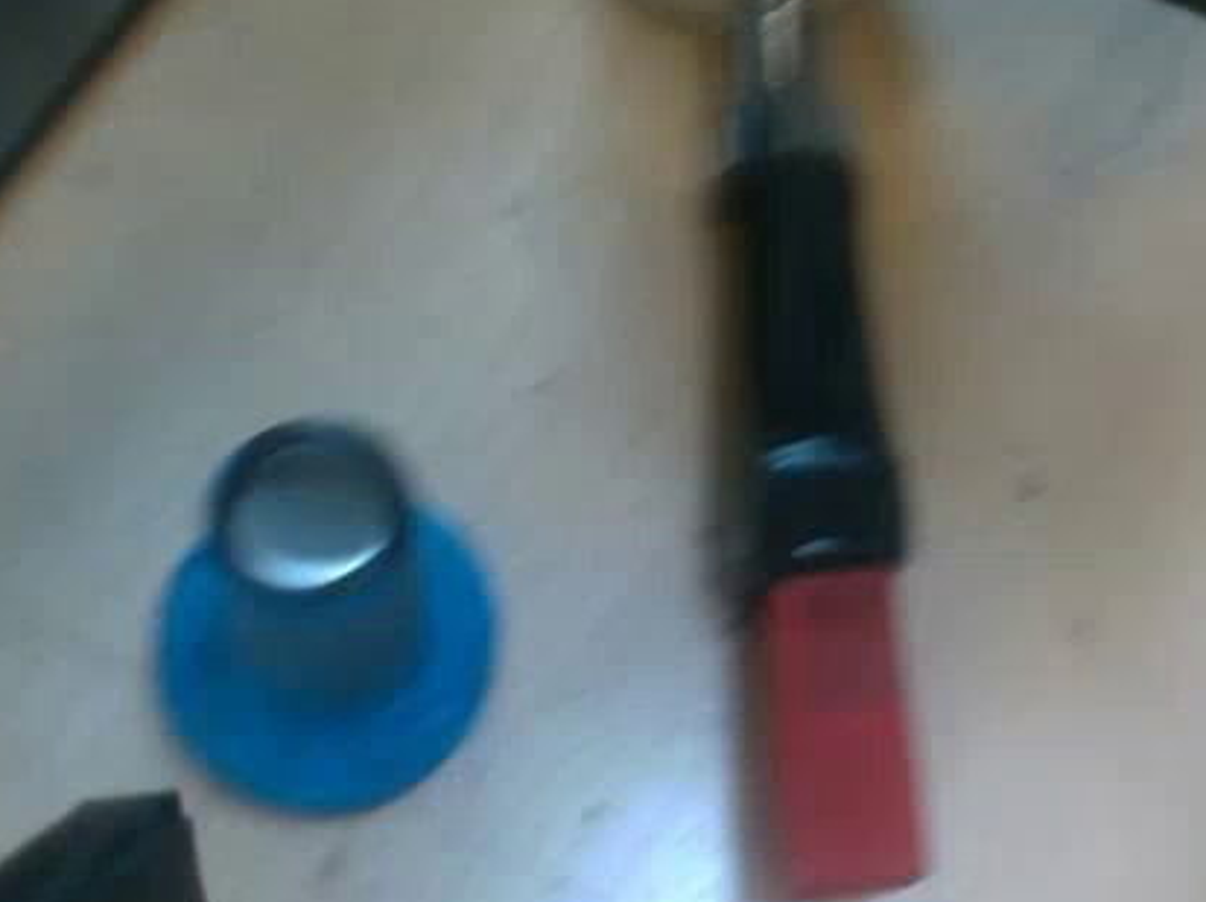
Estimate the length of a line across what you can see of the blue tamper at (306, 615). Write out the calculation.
True span ≈ 4.9 cm
Opposite edges: (185, 558), (483, 699)
Span in pixels = √((483 - 185)² + (699 - 558)²) = 330 px
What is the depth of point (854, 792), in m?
0.26
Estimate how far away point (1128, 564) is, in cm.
30.5
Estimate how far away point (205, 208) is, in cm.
29.7
